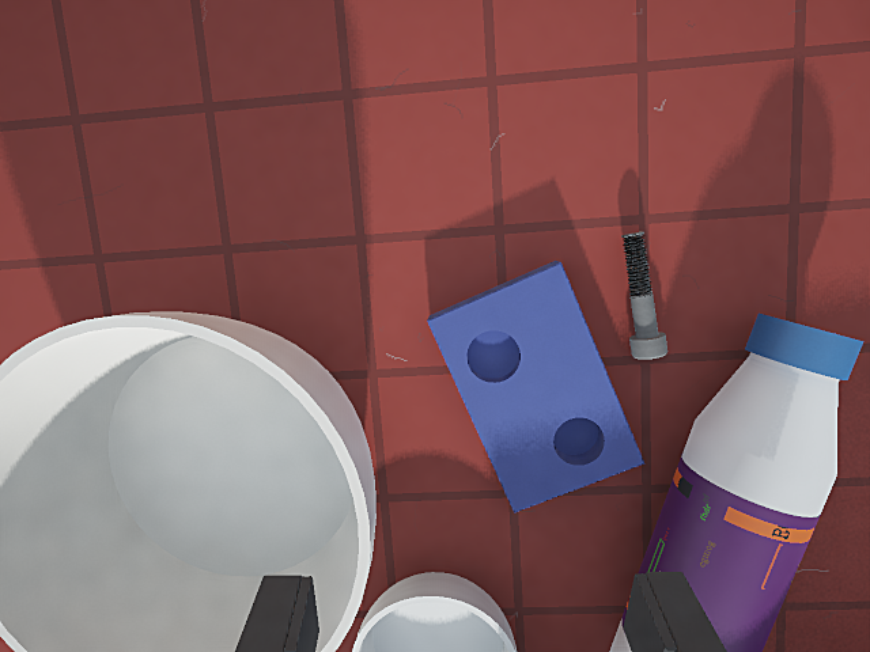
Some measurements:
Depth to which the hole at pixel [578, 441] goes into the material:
1 centimeter
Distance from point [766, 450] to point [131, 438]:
23 centimeters
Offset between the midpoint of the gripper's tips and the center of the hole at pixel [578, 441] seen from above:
4 centimeters
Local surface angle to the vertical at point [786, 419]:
63 deg
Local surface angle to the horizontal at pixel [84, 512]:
72 deg
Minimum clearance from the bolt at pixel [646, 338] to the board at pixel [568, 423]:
1 centimeter
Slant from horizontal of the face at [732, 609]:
8 deg
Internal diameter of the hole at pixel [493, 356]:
2 centimeters
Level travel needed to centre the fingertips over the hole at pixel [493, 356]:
4 centimeters
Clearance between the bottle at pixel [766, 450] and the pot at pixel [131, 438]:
10 centimeters
